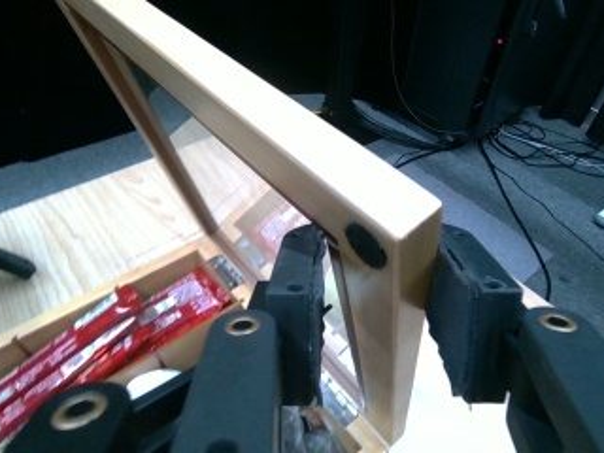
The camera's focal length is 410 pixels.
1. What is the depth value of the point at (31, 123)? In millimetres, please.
about 1305 millimetres
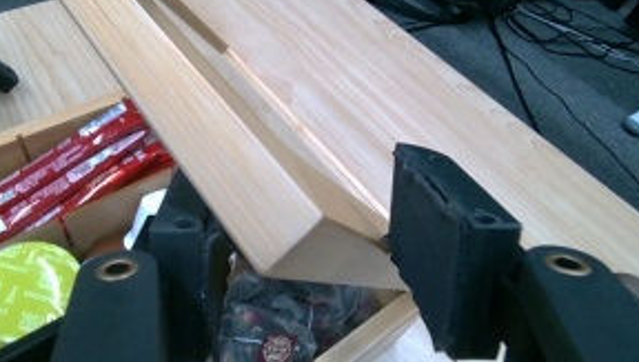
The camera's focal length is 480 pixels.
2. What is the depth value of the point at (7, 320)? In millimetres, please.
about 221 millimetres
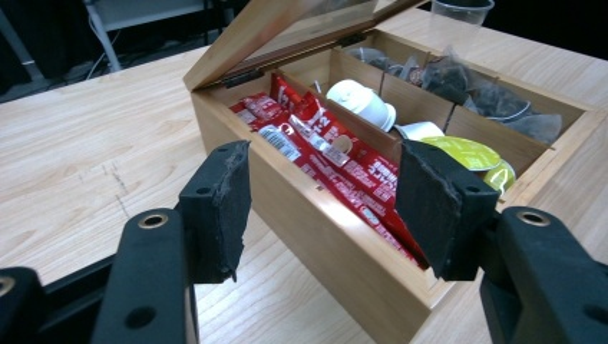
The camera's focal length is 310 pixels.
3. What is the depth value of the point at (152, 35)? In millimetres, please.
about 2052 millimetres
